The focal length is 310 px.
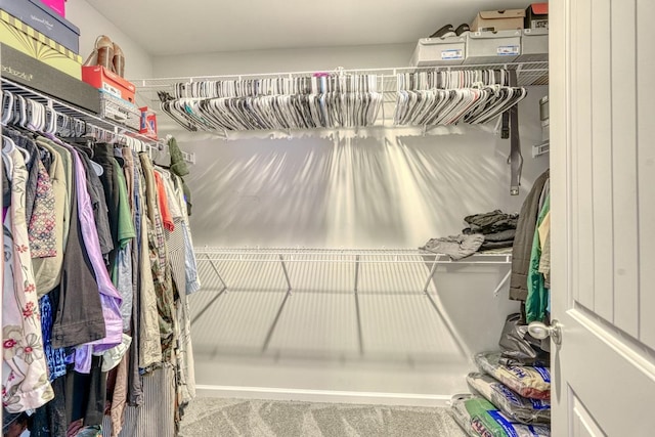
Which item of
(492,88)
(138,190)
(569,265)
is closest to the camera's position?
(569,265)

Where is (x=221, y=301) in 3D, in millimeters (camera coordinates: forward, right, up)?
(2148, -725, -568)

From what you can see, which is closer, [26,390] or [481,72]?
[26,390]

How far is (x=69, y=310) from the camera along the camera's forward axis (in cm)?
95

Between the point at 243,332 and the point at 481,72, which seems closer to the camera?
the point at 481,72

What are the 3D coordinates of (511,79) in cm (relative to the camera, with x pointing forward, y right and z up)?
(163, 95, 72)

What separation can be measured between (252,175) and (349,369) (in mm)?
1437

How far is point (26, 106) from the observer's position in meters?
0.99

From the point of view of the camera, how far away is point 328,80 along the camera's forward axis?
1.57 m

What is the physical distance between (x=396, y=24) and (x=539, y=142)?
113 cm

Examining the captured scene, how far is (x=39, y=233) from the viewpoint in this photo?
35.5 inches

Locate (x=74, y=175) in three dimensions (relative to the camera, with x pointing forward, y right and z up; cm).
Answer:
(103, -83, 14)

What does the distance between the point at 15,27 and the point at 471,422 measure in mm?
2571

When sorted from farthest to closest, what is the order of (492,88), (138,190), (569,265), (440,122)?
1. (440,122)
2. (492,88)
3. (138,190)
4. (569,265)

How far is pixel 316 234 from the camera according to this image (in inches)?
81.4

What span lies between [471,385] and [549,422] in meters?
0.45

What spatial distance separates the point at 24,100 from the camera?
98 centimetres

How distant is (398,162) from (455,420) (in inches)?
62.3

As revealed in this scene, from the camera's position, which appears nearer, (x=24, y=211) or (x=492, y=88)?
(x=24, y=211)

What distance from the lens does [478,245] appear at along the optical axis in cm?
169

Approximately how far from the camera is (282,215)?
2.09m

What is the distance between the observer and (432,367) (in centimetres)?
203

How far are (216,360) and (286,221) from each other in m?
1.06
